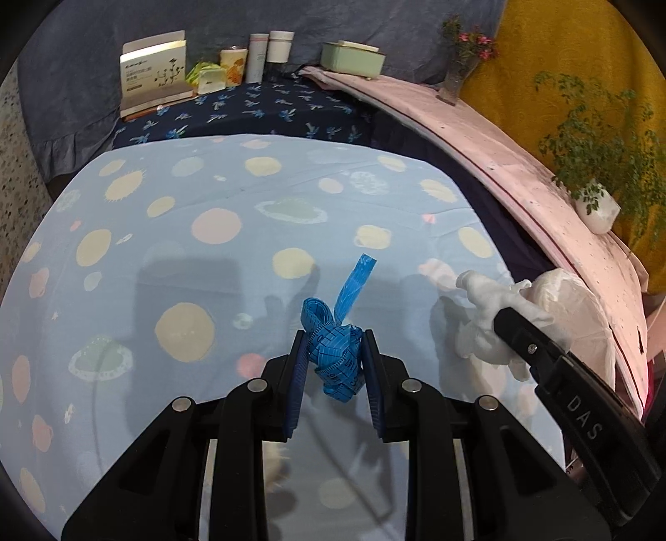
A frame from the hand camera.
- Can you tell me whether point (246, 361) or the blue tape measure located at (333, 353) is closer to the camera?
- The blue tape measure located at (333, 353).
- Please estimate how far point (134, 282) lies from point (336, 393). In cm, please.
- 18.8 centimeters.
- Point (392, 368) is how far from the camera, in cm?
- 8.6 centimeters.
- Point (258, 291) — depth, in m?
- 0.193 meters.
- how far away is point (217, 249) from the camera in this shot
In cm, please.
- 20.7 centimeters.
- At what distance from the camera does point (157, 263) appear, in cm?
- 18.5 centimeters.
